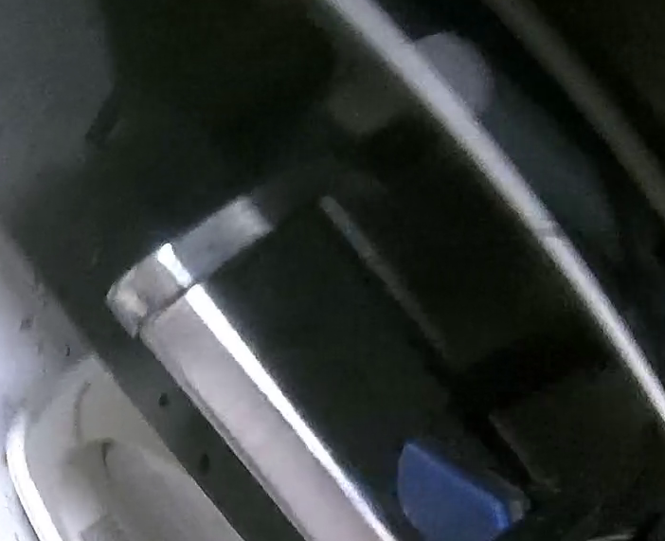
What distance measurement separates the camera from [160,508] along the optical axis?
412 millimetres

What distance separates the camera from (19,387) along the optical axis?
64.2cm

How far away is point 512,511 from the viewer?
0.10m

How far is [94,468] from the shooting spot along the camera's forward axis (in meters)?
0.45

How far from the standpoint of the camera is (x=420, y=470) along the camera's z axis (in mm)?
130

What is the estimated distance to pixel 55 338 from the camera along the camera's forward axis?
683 mm

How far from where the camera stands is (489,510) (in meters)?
0.10
